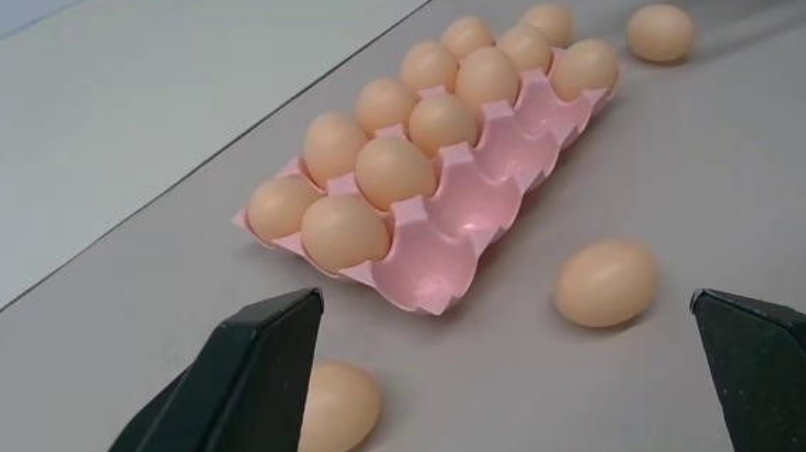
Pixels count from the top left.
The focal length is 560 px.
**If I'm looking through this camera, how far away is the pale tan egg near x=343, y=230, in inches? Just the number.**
10.3

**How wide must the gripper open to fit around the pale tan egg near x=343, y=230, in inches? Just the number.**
1.5

